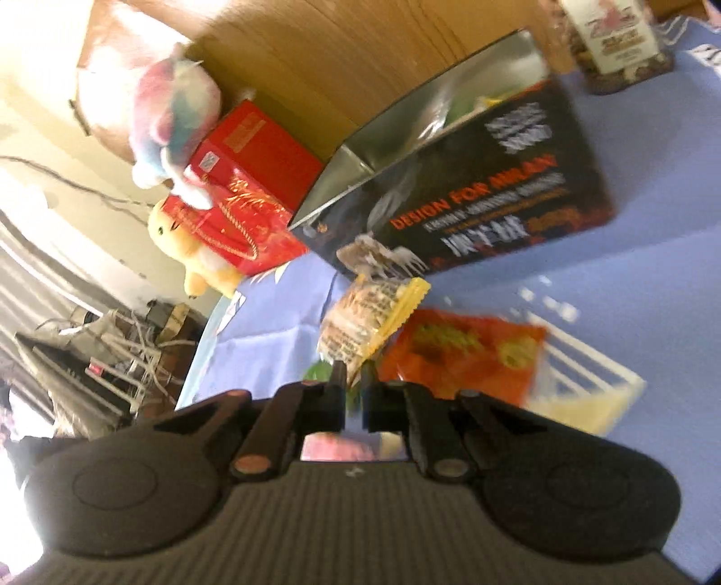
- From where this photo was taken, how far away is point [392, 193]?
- 17 cm
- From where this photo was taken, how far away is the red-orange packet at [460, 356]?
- 16 cm
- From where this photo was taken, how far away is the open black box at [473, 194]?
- 15 cm
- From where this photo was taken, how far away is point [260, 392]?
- 31 cm
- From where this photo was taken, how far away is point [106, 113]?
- 43 cm
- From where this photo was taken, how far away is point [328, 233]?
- 22 cm
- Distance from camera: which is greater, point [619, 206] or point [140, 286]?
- point [140, 286]
